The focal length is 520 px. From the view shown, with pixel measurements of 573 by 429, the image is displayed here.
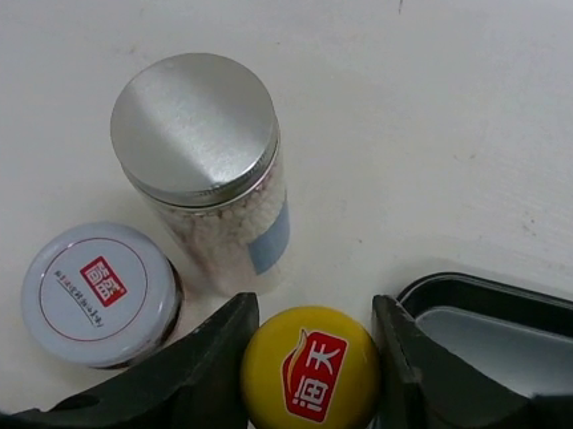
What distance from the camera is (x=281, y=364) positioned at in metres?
0.112

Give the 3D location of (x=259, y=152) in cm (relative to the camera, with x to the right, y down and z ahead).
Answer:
(-0.9, -2.1, 18.3)

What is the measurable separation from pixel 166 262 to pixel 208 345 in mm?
133

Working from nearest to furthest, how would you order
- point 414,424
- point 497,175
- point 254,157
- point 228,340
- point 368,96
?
point 414,424 → point 228,340 → point 254,157 → point 497,175 → point 368,96

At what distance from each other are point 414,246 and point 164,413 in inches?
10.67

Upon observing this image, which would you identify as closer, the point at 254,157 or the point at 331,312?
the point at 331,312

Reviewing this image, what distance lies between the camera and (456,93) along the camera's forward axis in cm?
36.3

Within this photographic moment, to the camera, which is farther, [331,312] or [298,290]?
[298,290]

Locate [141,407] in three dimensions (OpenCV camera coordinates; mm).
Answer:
(-20, 27, 71)

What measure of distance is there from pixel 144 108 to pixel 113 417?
14.2 centimetres

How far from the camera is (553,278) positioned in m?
0.311

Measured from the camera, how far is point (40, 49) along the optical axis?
388mm

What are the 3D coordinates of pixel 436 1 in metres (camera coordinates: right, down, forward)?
(0.114, -0.161, 0.394)

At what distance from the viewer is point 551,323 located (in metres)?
0.291

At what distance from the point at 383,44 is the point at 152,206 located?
0.821 feet

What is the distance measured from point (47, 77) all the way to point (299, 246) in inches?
8.43

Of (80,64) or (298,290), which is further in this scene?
(80,64)

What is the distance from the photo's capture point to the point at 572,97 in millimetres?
360

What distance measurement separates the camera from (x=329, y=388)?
10.9cm

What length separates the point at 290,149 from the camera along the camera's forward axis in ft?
1.150

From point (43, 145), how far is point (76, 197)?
0.150 feet

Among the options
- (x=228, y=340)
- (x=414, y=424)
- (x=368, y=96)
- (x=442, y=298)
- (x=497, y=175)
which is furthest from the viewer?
(x=368, y=96)

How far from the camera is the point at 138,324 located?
0.218 m
